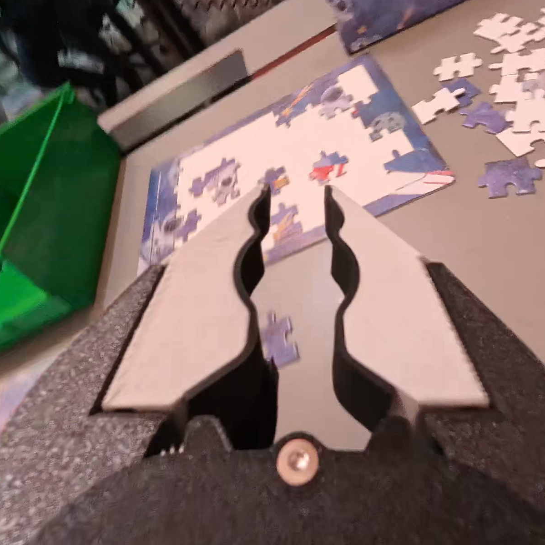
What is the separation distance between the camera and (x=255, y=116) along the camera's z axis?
16.32 inches

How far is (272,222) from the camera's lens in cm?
32.3

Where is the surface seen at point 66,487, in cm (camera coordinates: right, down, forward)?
(-2.8, 3.0, 6.0)

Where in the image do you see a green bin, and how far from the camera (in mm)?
(22, 213), 344 mm

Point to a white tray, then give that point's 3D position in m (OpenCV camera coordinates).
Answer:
(292, 138), at (0.023, -0.142, 0.364)

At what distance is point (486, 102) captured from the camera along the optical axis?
0.864ft

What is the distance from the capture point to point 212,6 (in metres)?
2.599

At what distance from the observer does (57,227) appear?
37.9 centimetres

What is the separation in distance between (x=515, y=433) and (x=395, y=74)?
0.361 m

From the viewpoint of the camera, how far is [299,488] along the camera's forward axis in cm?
5.6

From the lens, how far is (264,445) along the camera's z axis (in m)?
0.242

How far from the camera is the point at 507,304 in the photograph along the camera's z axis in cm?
20.1

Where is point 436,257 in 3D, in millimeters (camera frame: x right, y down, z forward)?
(110, -12, 234)

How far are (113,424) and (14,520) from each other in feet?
0.049
